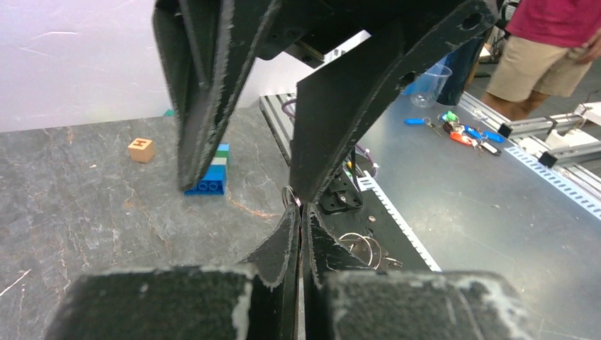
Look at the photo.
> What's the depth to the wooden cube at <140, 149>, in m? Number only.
0.525
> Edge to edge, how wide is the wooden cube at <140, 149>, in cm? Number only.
4.6
